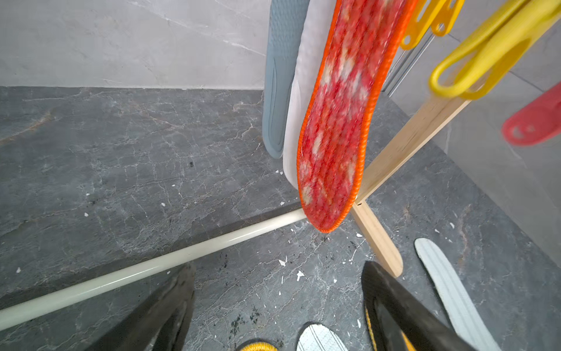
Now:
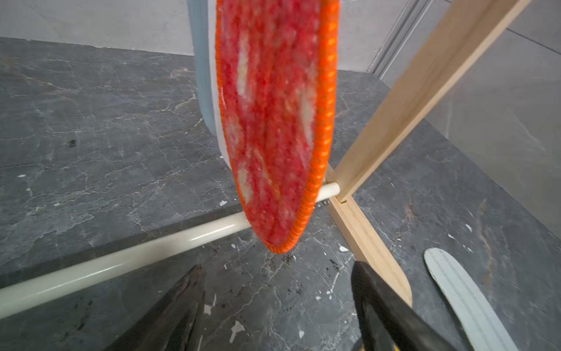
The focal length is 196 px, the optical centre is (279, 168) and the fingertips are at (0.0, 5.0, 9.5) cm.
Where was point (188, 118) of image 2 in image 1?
[251, 143]
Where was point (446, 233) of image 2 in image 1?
[433, 228]
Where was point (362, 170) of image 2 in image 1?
[373, 184]
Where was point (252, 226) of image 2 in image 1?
[308, 218]
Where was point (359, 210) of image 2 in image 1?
[370, 210]
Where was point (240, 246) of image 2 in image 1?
[296, 230]
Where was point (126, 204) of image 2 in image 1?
[229, 203]
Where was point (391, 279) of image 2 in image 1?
[390, 255]
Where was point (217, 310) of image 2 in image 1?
[288, 264]
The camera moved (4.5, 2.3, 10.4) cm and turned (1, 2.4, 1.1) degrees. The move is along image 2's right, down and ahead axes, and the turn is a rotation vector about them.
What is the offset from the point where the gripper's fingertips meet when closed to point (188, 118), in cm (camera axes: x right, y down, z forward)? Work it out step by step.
Match in image 1: (251, 143)
Lens distortion: small
With the camera's turn undone = (251, 143) rotated by (-1, -2.4, -1.1) degrees = (242, 147)
Parallax in x = 242 - 188 = 54 px
Pixels from centre = 242 - 279 = -37 px
Depth = (focal length × move right - pixels from centre × move ahead) / parallax = (196 × 4.5 - (-37) × 10.4) / 54 = (882 - (-384.8)) / 54 = 1266.8 / 54 = 23.5 cm
Right of the camera ≈ -10.9 cm
Down from the camera ≈ -5.5 cm
From the fingertips = (right, down, depth) - fingertips = (-10.9, -5.5, 23.5) - (0.0, 5.0, 9.5) = (-10.9, -10.5, 14.0) cm
Would the fingertips close on that exact spot? no
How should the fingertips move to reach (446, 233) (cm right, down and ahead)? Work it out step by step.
Match in image 1: (433, 228)
Lens distortion: small
With the camera's turn undone = (433, 228) rotated by (-1, -2.4, -1.1) degrees = (422, 227)
Parallax in x = 422 - 446 = -24 px
Pixels from centre = 422 - 279 = 143 px
Depth = (focal length × move right - pixels from centre × move ahead) / parallax = (196 × 4.5 - 143 × 10.4) / (-24) = (882 - 1487.2) / (-24) = -605.2 / (-24) = 25.2 cm
Right of the camera ≈ 21.3 cm
Down from the camera ≈ 7.9 cm
From the fingertips = (right, down, depth) - fingertips = (21.3, 7.9, 25.2) - (0.0, 5.0, 9.5) = (21.3, 2.9, 15.7) cm
Would the fingertips close on that exact spot? no
